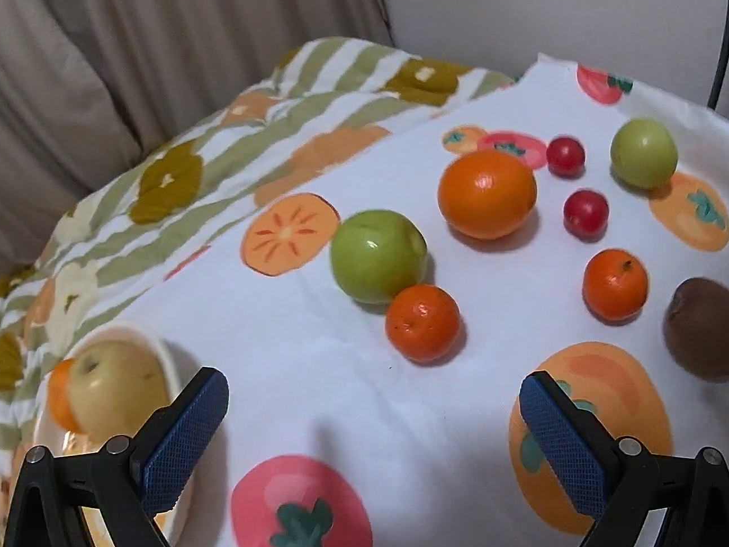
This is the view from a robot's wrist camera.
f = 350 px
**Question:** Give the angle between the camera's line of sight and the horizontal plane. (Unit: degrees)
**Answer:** 50 degrees

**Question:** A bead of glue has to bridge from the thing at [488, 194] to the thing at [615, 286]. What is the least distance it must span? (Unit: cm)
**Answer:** 4.5cm

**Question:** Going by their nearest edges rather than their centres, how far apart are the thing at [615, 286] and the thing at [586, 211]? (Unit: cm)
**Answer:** 3.3cm

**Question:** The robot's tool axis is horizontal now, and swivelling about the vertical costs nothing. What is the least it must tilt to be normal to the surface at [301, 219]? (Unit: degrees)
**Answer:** 89 degrees

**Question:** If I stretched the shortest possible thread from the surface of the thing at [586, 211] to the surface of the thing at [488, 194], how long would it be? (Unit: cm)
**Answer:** 2.5cm

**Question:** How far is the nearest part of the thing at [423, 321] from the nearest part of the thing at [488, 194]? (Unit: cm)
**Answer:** 4.5cm

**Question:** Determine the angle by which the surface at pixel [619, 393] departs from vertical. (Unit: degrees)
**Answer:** 90 degrees

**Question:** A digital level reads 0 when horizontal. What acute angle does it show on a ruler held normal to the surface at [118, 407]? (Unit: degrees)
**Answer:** 34 degrees

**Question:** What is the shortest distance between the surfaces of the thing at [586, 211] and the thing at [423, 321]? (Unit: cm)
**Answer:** 9.5cm

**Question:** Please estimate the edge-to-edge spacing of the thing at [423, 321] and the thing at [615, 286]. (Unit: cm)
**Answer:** 6.9cm

